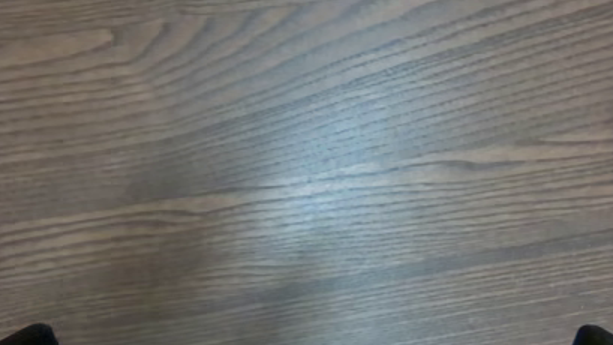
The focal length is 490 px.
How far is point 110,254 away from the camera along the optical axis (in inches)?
12.80

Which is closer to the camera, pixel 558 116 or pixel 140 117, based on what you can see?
pixel 140 117

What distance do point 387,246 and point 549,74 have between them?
6.97 inches

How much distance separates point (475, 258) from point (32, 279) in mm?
304

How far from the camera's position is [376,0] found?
1.165ft

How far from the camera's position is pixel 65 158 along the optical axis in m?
0.328

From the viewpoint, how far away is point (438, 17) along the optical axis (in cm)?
35.8

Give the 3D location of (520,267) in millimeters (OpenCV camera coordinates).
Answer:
(154, 68, 347)

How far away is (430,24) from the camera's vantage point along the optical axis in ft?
1.171

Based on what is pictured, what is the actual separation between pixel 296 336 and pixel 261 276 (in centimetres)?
4.7

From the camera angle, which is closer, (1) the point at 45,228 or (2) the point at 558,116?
(1) the point at 45,228

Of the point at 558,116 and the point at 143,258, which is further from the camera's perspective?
the point at 558,116

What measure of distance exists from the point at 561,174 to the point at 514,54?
0.095 metres

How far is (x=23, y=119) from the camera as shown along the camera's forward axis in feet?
1.076

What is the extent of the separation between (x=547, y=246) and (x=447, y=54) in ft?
0.515

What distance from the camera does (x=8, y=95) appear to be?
1.078 feet

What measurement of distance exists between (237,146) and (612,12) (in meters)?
0.301

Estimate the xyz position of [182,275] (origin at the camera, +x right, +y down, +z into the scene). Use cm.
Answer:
(-8.4, 6.9, 32.8)

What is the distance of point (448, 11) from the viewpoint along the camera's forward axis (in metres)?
0.359

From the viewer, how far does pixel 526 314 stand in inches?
13.55

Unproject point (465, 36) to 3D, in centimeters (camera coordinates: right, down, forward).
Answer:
(11.7, -9.9, 35.8)
